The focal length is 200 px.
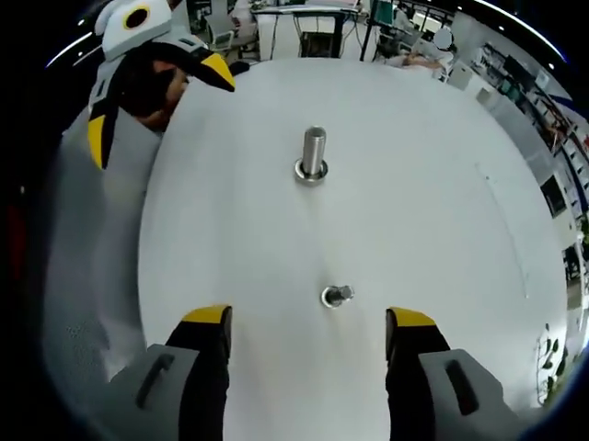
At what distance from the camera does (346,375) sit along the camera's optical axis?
0.14 metres

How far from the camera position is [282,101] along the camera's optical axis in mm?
288

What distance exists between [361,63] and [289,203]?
1.755 feet

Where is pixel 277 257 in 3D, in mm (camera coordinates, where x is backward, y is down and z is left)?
(-181, 31, 23)

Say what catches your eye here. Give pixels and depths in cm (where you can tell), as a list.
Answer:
- small bolt [337,294]
- white counter [442,184]: 22.9 cm
- large bolt [314,154]: 17.7 cm

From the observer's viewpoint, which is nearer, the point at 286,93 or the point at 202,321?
the point at 202,321

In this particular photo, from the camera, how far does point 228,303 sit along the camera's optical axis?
0.16 meters

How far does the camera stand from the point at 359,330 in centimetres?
15.4

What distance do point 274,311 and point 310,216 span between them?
10.0cm

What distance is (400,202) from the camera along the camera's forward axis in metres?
0.21

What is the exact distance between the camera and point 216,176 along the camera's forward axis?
0.22 metres

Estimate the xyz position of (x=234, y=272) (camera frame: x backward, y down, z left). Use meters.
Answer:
(-0.173, 0.045, 0.064)

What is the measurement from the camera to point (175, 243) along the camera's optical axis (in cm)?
18.1

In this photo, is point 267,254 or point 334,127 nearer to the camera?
point 267,254

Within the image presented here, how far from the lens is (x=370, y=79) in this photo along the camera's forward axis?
35.8cm

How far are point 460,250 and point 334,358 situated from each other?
0.20 metres

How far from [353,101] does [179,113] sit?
1.110 ft

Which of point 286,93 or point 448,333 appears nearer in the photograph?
point 448,333
